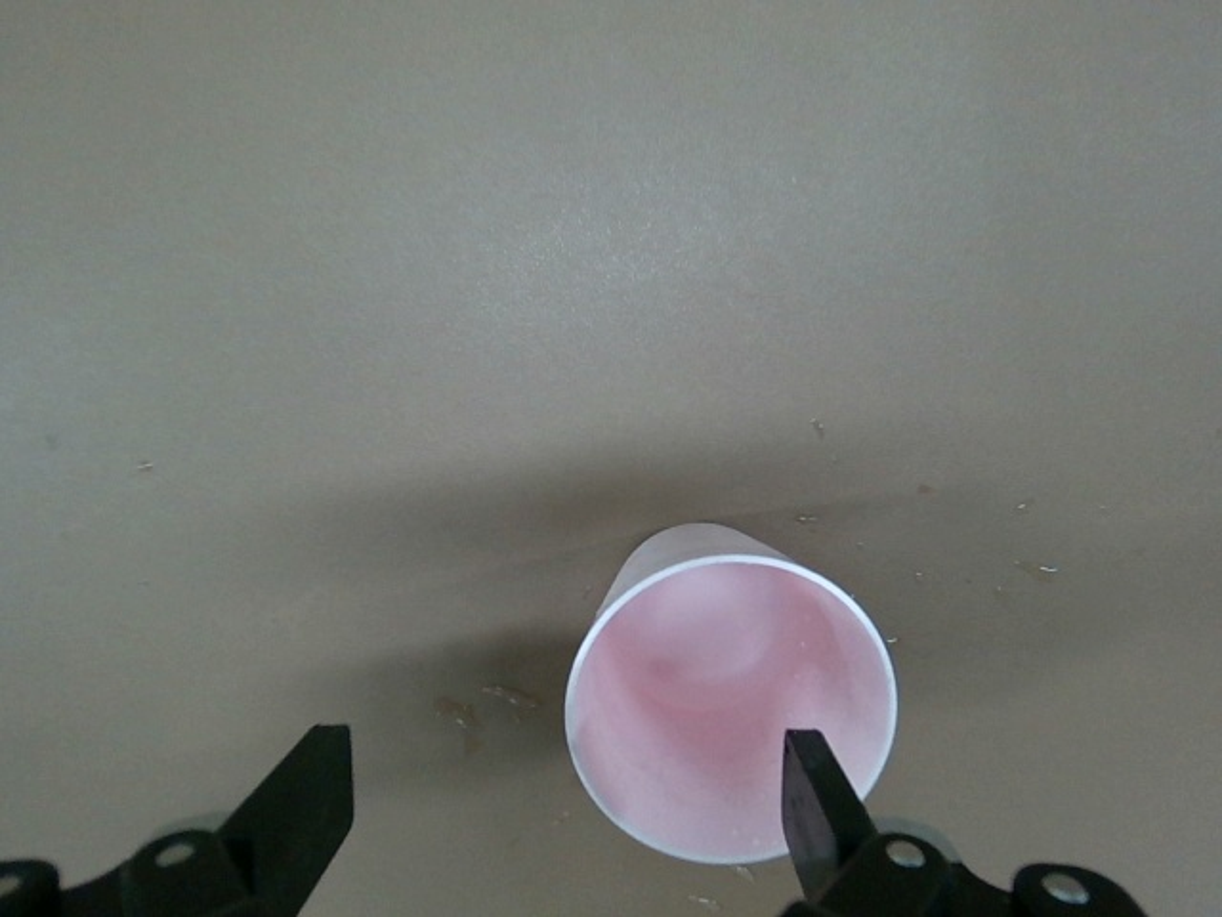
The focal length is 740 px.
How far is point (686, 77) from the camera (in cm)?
22.9
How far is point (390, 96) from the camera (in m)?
0.228
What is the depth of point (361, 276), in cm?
23.5
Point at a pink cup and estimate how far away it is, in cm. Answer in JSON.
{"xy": [718, 648], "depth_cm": 24.6}
